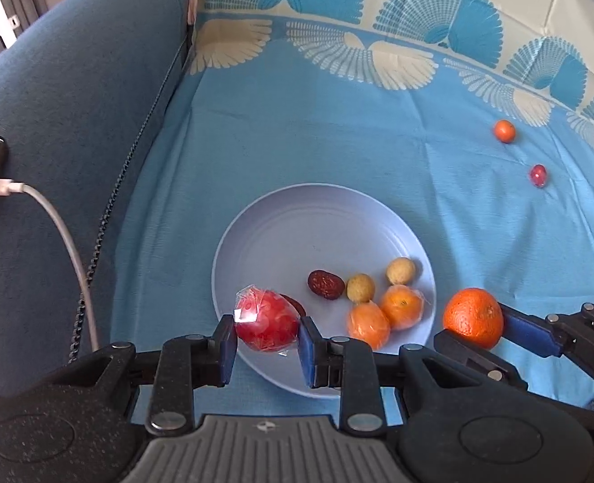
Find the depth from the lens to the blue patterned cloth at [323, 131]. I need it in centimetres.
39.9 cm.
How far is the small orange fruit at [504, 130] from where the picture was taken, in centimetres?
42.9 cm.
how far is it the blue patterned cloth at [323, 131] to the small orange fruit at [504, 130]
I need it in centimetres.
29.6 cm.
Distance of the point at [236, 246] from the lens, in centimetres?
28.7 cm.
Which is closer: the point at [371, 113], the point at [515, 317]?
The point at [515, 317].
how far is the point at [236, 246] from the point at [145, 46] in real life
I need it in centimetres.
25.9 cm.
